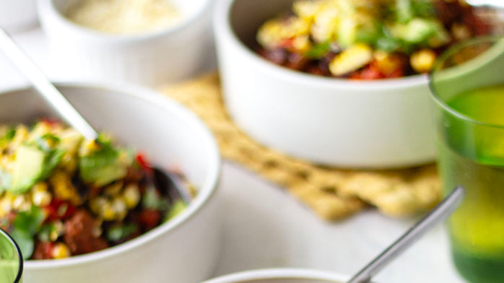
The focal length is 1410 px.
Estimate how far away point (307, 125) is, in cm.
79.0
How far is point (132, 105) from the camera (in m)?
0.776
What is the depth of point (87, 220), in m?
0.692
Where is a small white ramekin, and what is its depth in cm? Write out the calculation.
Position in the image: (131, 48)
Opposite edges: (40, 20), (208, 16)
Apparent size = √((208 − 40)² + (20 − 16)²) = 168 px
Real size ≈ 10.5 cm
Distance = focal length × real size ÷ apparent size = 1410 × 10.5 ÷ 168 = 88.1 cm
